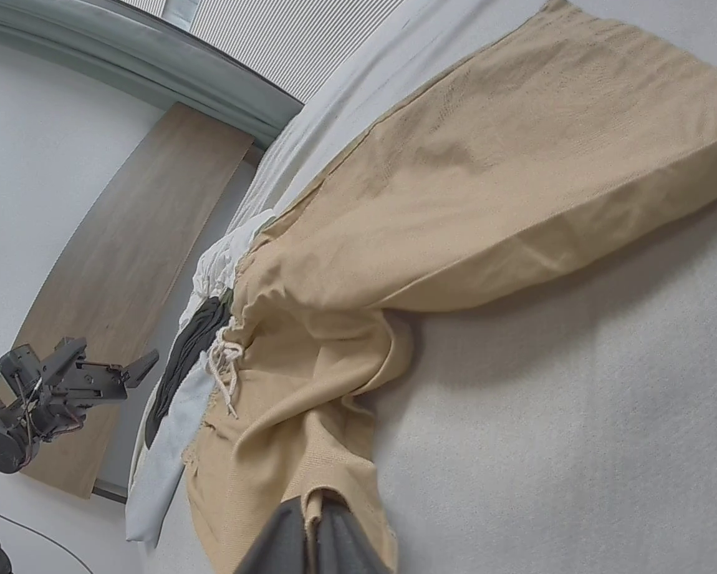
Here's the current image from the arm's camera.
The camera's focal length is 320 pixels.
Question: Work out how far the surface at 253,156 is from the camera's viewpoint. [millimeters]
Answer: Approximately 1376 mm

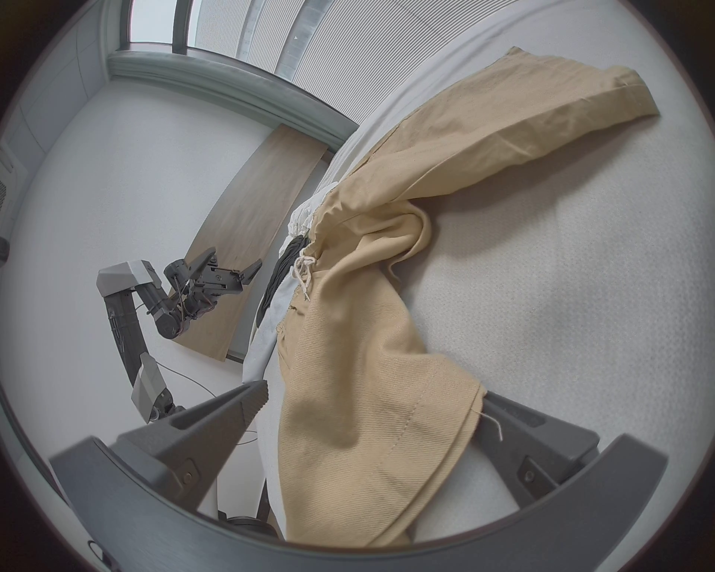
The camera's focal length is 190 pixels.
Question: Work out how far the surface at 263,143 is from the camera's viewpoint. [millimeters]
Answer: Approximately 992 mm

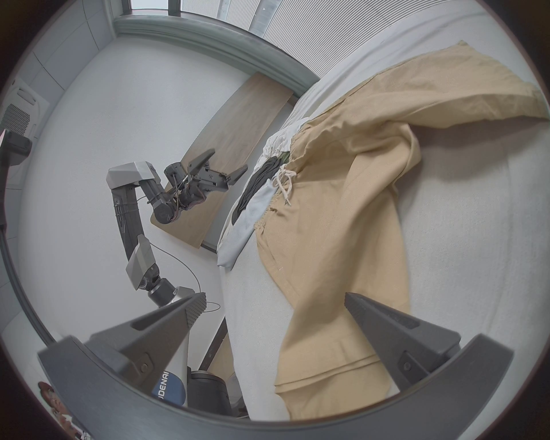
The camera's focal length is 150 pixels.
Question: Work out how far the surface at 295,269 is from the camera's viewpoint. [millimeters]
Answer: Approximately 188 mm

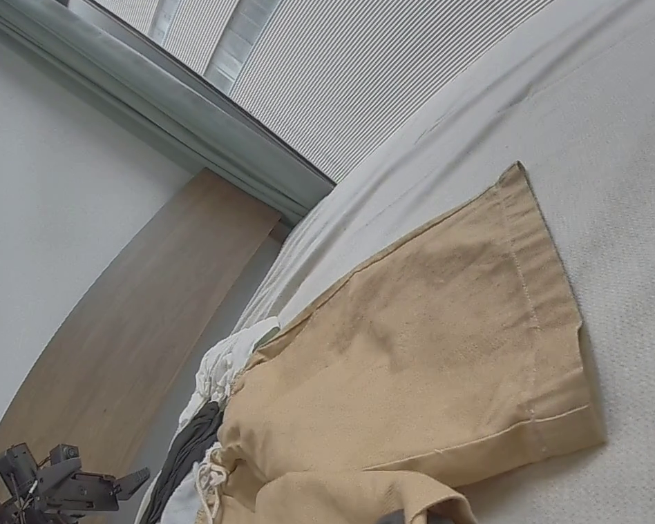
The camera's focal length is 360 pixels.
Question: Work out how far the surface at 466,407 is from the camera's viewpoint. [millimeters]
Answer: Approximately 125 mm

